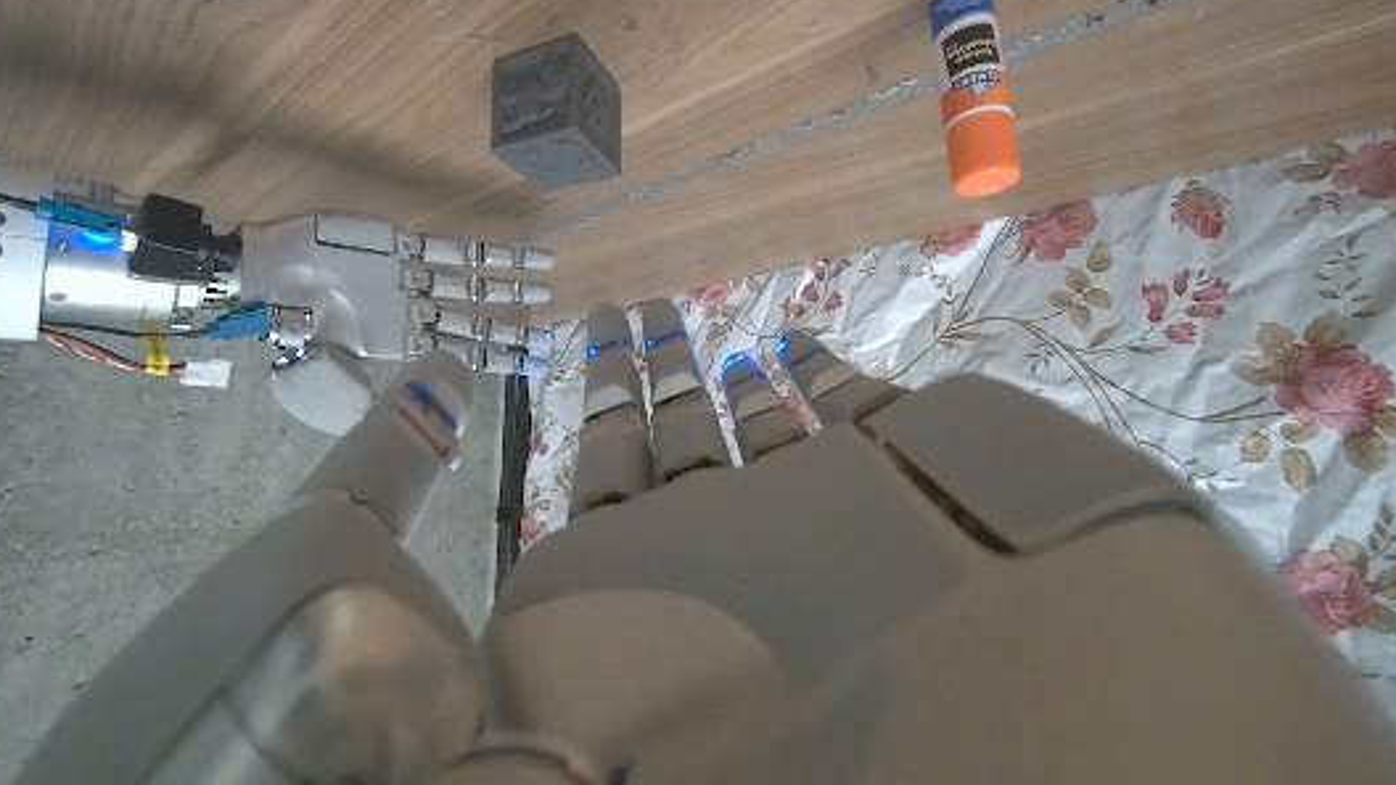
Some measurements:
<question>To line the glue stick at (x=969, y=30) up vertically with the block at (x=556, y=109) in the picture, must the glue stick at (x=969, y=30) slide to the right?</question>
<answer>no</answer>
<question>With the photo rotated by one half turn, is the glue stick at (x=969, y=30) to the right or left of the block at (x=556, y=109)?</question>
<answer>left</answer>
